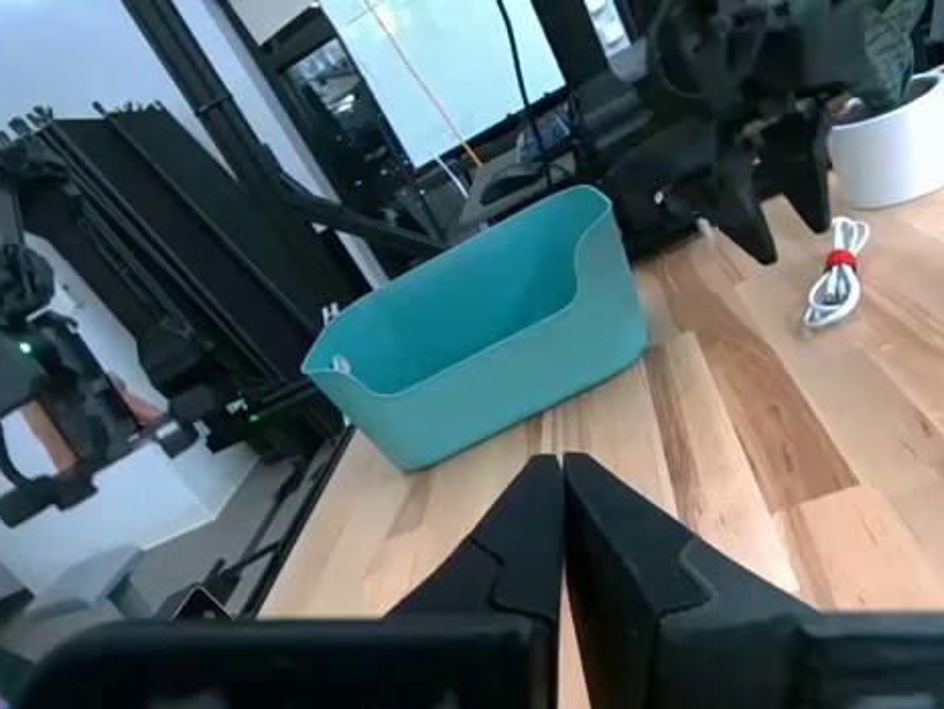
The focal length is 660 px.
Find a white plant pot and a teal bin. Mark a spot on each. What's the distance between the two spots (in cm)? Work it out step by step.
White plant pot: pixel (900, 155), depth ≈ 51.1 cm
Teal bin: pixel (476, 307), depth ≈ 63.3 cm
Offset across the image ≈ 35.5 cm
Depth offset = 63.3 − 51.1 = 12.2 cm
Distance = √(offset across the image² + depth offset²) = √(35.5² + 12.2²) = 37.5 cm
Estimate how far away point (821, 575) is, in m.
0.281
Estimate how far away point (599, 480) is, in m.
0.091
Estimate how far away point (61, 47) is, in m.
2.682
